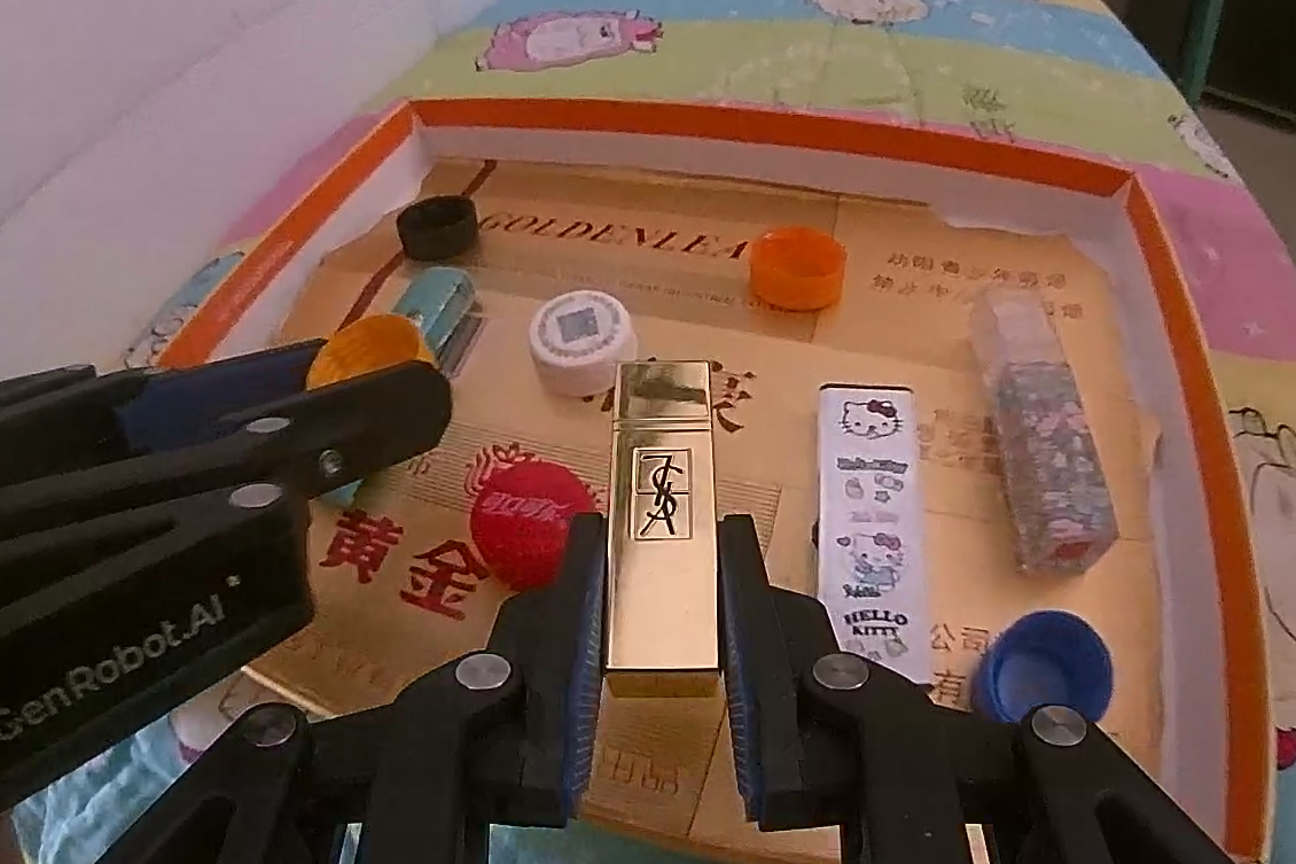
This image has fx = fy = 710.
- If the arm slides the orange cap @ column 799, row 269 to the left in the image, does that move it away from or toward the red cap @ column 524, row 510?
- toward
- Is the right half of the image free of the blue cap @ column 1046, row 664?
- no
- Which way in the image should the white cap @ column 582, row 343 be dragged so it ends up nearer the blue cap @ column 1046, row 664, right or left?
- right
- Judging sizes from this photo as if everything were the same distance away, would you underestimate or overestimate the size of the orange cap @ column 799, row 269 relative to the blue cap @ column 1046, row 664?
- underestimate
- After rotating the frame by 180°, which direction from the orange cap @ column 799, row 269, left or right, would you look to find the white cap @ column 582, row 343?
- right
